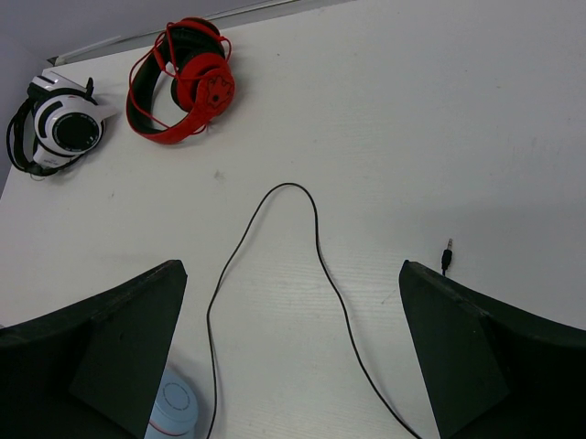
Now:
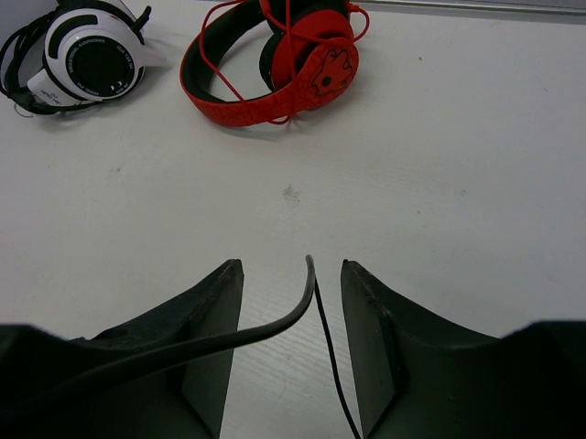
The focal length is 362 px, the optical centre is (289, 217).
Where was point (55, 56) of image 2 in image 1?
[45, 136]
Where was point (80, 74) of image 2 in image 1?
[64, 142]
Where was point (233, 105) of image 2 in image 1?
[165, 132]
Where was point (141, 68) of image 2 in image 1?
[101, 121]
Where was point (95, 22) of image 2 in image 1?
[61, 105]
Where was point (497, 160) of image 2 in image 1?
[332, 113]
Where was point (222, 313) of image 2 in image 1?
on the gripper
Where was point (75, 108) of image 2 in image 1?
[69, 163]
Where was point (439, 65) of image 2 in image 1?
[290, 56]
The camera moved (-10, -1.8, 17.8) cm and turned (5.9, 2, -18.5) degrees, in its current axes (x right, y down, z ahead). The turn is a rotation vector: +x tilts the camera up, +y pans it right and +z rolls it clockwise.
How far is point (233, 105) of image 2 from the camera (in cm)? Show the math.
Match in image 1: (165, 132)
Lens distortion: small
Corrected for the turn = (165, 132) rotated by (-5.9, -2, 18.5) degrees = (181, 133)
Parallax in x = 181 - 233 = -52 px
Pixels from centre = 181 - 289 = -108 px
Depth = (focal length * move right - pixels from centre * move ahead) / parallax = (362 * (-10) - (-108) * 17.8) / (-52) = (-3620 - (-1922.4)) / (-52) = -1697.6 / (-52) = 32.6 cm
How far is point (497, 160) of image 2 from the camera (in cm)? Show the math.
Match in image 1: (332, 113)
Lens distortion: small
Corrected for the turn = (332, 113) rotated by (-5.9, -2, 18.5) degrees = (343, 168)
Parallax in x = 343 - 497 = -154 px
Pixels from centre = 343 - 289 = 54 px
Depth = (focal length * move right - pixels from centre * move ahead) / parallax = (362 * (-10) - 54 * 17.8) / (-154) = (-3620 - 961.2) / (-154) = -4581.2 / (-154) = 29.7 cm
